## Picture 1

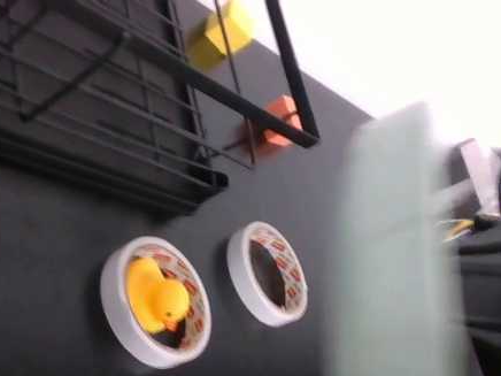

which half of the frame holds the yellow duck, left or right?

left

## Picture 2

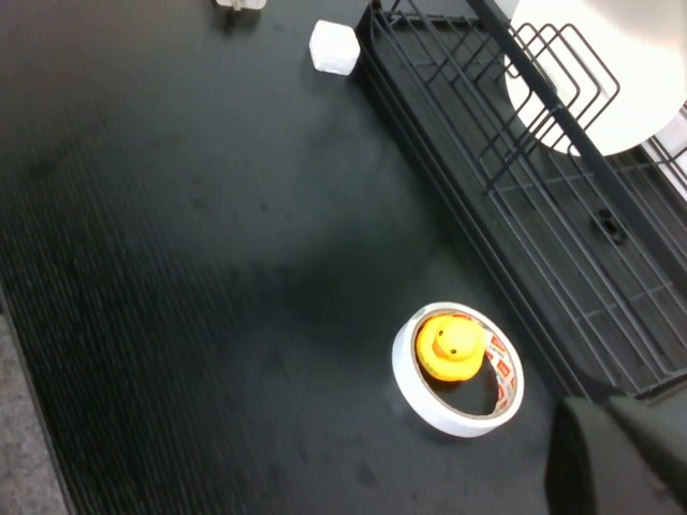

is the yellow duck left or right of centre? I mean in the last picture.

right

